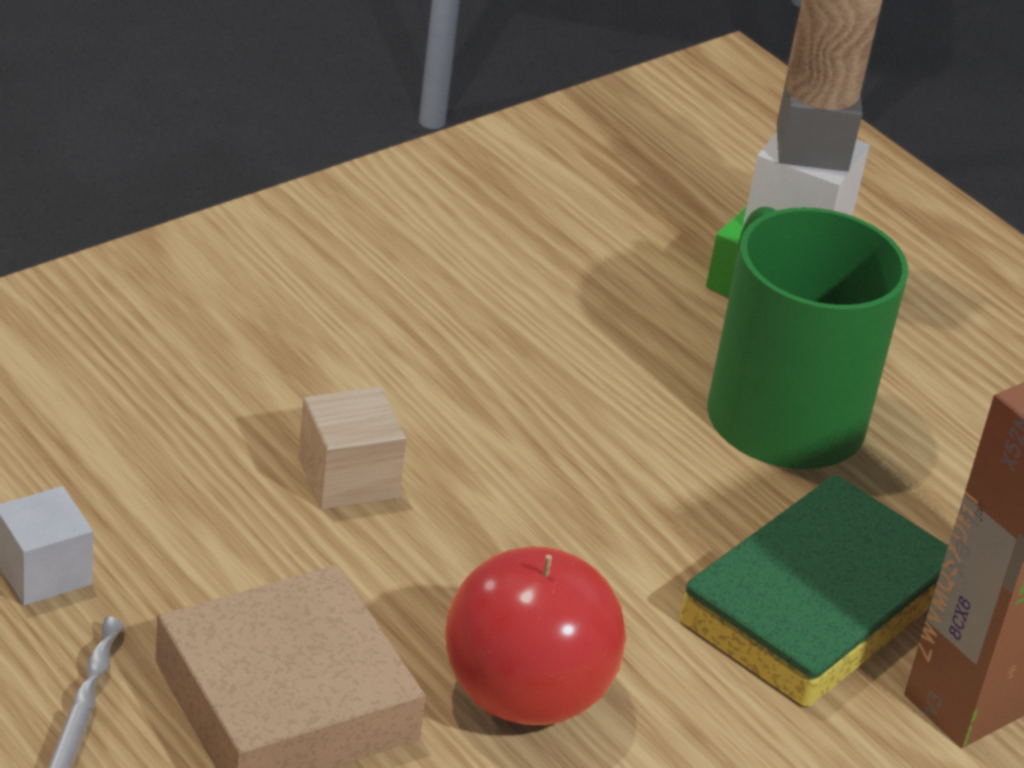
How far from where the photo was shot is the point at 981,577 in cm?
106.8

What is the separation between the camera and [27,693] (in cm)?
107.7

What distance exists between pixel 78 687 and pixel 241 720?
8.4 cm

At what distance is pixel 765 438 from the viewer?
48.77 inches

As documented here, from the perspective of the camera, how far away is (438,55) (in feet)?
8.737

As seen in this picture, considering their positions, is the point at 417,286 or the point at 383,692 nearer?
the point at 383,692

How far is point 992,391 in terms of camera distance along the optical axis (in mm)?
1312

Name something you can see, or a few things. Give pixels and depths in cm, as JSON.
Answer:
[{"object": "block", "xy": [816, 134], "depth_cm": 129.1}, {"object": "sponge", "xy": [816, 589], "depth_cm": 114.6}]

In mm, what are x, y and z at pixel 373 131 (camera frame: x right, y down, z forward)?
(-145, -264, 2703)

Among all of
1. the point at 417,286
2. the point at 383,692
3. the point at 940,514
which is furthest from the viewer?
the point at 417,286

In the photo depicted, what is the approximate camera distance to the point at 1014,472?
1031 mm

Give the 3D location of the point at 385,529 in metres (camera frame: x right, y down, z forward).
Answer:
(-0.058, 0.066, 1.180)

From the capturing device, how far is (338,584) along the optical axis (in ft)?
3.635

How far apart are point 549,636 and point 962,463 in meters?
0.303

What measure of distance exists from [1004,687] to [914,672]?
4.1cm

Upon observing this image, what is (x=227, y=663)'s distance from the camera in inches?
41.90

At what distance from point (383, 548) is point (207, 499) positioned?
0.085 meters

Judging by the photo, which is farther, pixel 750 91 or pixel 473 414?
pixel 750 91
